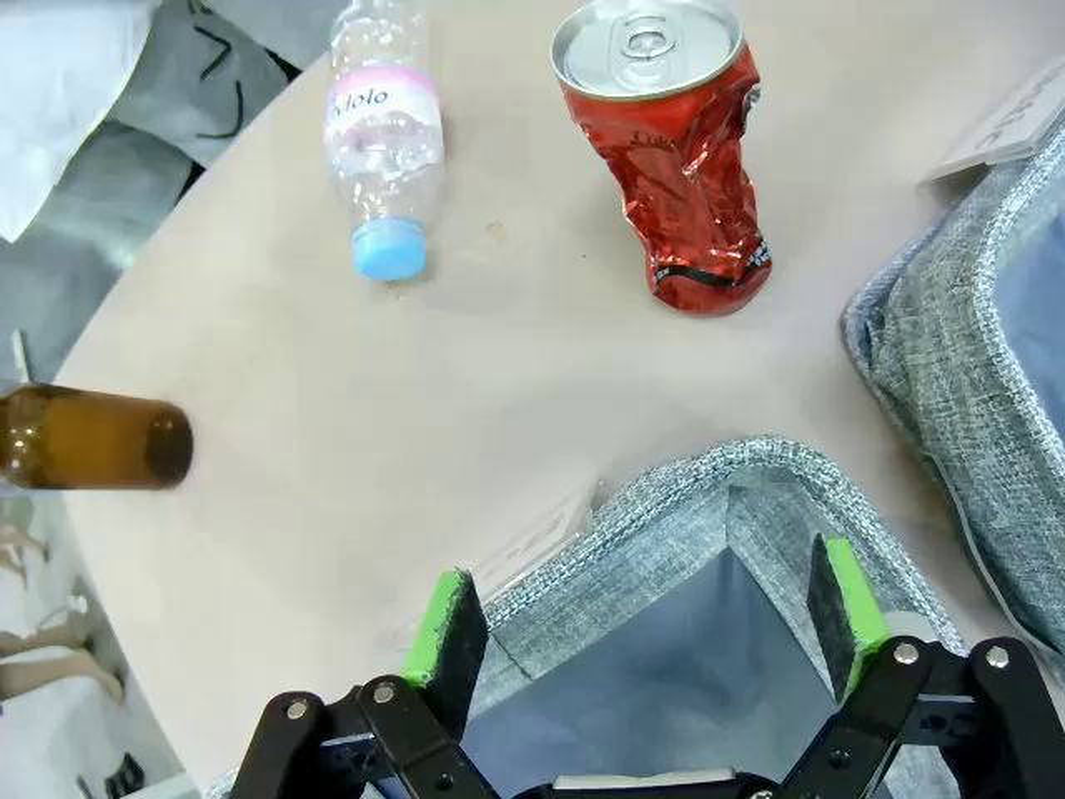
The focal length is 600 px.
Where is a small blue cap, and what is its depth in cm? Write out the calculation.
Position in the image: (386, 245)
Endpoints: (389, 218), (389, 280)
Size in pixels = 280 - 218 = 62 px
Physical size ≈ 2.8 cm
Depth = focal length · physical size / size in pixels = 600 · 2.8 / 62 = 27.1 cm
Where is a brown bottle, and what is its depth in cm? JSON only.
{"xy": [64, 436], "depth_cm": 23.5}
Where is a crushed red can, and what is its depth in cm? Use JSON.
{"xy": [656, 74], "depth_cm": 13.2}
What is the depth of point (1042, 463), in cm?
11.0
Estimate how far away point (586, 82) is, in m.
0.138
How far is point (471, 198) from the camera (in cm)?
27.8
